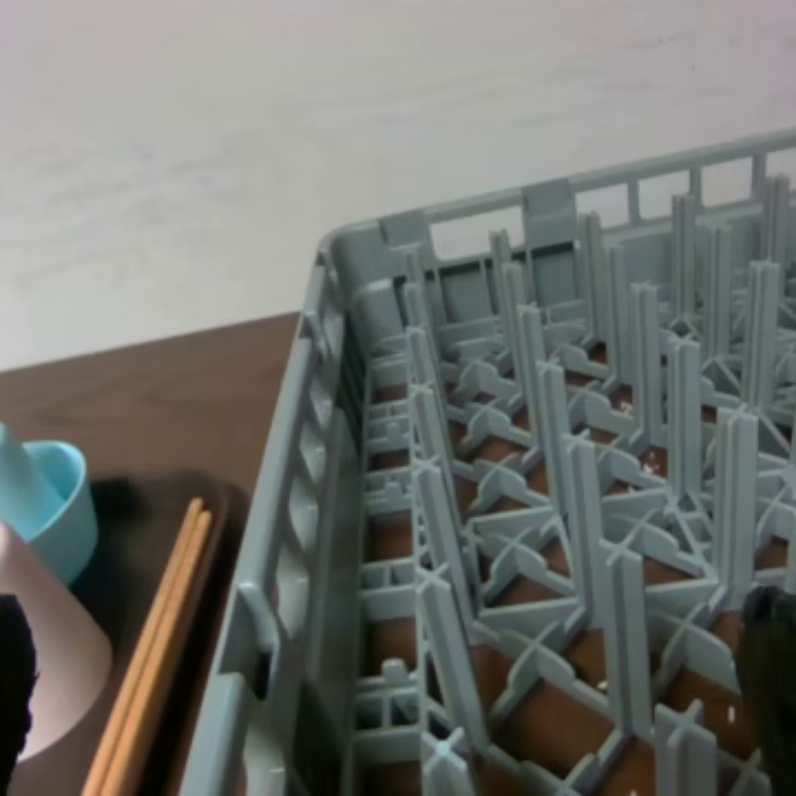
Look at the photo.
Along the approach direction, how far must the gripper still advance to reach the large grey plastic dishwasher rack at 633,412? 11 inches
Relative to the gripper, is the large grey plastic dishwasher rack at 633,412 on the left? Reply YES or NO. NO
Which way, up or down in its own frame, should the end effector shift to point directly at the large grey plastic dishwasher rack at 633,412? down
